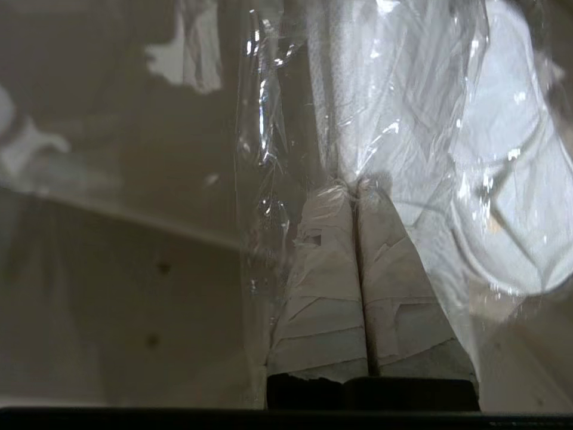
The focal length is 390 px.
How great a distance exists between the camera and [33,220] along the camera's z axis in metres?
0.258

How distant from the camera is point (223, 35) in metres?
0.218

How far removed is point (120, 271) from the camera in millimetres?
276

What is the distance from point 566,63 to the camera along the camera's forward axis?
260 mm

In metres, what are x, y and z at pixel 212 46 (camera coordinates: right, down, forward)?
(-0.041, -0.096, 0.222)

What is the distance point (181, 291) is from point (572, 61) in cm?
33.2

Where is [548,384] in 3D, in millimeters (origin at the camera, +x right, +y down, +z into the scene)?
(263, 171, 361)

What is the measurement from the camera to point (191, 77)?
9.02 inches

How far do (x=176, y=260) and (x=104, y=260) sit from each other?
0.154 feet

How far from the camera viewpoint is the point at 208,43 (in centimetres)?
22.0

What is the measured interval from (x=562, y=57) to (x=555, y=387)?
31.1cm

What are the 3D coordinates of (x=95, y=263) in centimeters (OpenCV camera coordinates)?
(-12.9, 3.3, 27.1)

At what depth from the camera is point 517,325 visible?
414mm

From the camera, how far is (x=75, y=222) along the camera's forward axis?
0.871 ft

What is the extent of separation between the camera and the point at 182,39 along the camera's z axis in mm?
218

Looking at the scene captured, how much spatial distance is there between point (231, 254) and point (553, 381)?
0.345 meters
